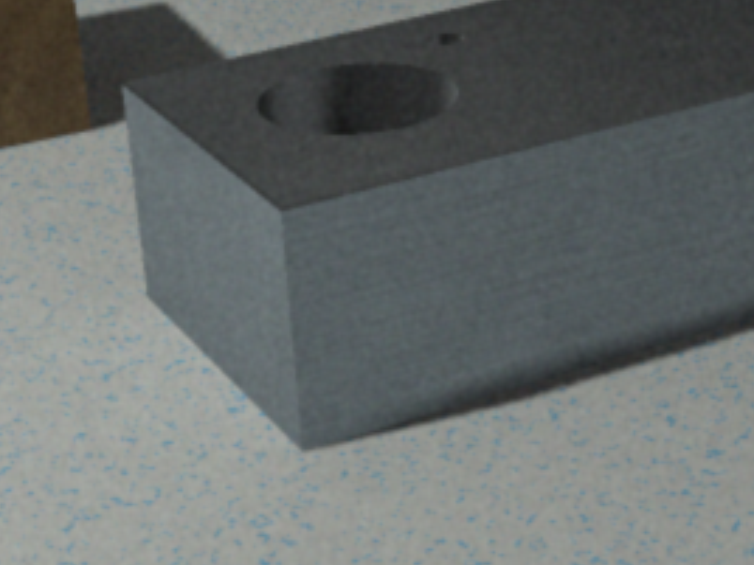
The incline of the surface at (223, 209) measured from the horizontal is 90°.
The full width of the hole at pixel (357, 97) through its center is 3.0 cm.
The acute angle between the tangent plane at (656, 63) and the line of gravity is 90°.
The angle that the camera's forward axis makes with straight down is 65°.
